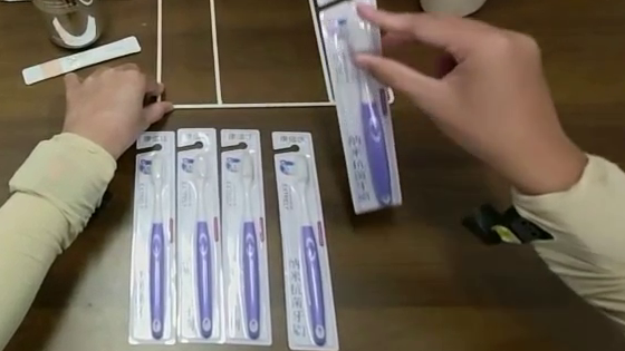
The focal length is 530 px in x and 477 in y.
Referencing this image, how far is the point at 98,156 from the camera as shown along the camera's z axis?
428 mm

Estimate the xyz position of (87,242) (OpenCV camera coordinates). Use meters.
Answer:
(-0.213, 0.077, 0.499)

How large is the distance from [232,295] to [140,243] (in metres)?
0.10

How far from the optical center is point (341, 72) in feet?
1.42

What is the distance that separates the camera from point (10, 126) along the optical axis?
52.5cm

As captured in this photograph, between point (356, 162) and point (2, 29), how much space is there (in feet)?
1.50

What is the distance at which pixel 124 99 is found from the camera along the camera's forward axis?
1.523ft

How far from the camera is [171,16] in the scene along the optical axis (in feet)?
2.04

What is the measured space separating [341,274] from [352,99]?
185 millimetres

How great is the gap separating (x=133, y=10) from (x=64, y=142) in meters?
0.28

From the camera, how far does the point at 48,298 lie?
46.9cm

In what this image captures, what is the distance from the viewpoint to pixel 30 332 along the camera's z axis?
0.45 m

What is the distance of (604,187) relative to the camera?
0.38 meters

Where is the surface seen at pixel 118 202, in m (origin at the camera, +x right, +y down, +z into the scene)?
(-0.189, 0.033, 0.515)

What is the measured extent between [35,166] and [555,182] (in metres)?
0.36

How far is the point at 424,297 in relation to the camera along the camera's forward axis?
0.53m

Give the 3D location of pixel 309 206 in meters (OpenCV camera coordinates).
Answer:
(-0.005, 0.033, 0.548)
